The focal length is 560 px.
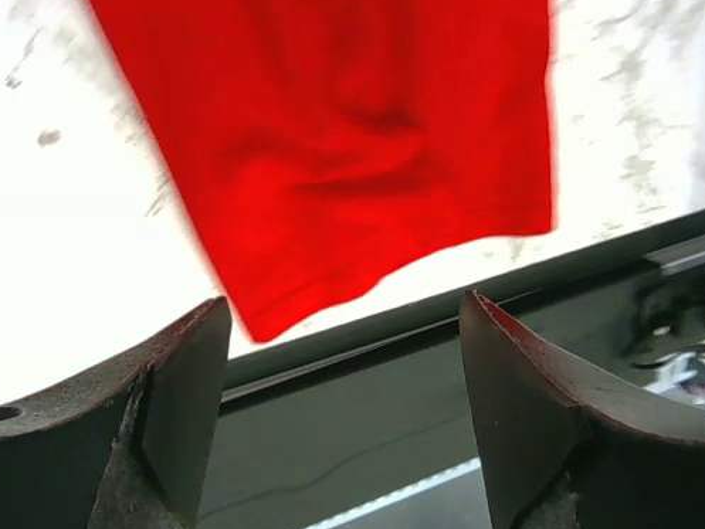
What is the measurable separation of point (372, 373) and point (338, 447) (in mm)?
56

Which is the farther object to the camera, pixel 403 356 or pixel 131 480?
pixel 403 356

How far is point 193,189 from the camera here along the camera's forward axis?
262 mm

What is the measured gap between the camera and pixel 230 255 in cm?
28.1

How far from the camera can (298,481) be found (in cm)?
36.6

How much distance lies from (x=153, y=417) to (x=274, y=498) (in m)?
0.301

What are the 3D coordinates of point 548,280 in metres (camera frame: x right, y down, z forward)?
(0.136, 0.011, 0.386)

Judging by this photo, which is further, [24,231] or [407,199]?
[407,199]

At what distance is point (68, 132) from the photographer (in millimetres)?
235

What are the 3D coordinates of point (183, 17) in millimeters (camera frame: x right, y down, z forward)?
(-72, -105, 231)

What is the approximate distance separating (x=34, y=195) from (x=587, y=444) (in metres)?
0.247

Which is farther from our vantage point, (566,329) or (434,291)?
(566,329)

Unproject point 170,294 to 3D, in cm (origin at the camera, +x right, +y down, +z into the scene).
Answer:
(-9.3, 1.5, 28.5)

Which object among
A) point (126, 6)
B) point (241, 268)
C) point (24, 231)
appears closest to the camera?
point (126, 6)

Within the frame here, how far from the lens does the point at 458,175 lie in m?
0.311

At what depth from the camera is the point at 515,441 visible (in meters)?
0.101

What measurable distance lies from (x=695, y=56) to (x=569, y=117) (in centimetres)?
9.9

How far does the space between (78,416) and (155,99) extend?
0.198m

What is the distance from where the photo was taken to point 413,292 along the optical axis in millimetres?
341

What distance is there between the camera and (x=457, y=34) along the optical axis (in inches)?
10.92

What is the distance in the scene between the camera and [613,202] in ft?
1.215

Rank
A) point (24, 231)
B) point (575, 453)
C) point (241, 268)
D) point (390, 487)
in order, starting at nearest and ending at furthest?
point (575, 453) < point (24, 231) < point (241, 268) < point (390, 487)

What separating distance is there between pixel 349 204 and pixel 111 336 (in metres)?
0.140
